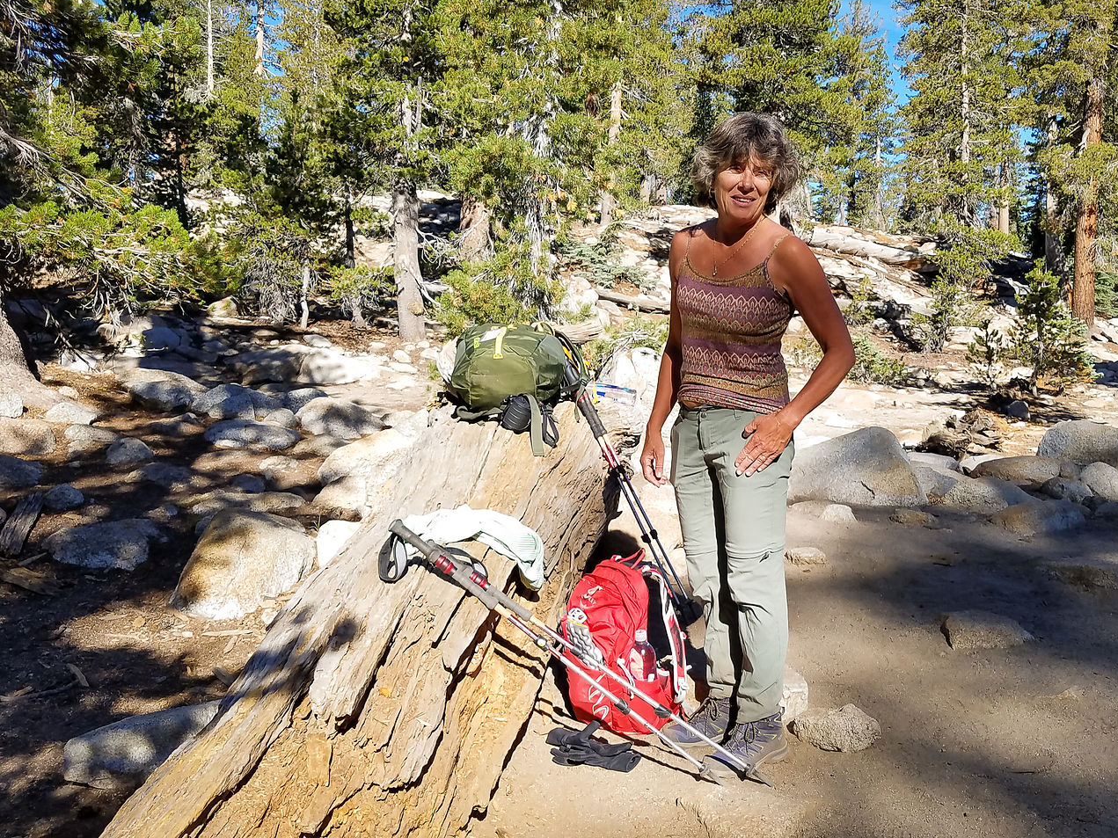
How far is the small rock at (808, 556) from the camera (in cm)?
519.5
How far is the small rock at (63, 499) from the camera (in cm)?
608.6
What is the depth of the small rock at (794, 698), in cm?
343.2
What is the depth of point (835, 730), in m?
3.150
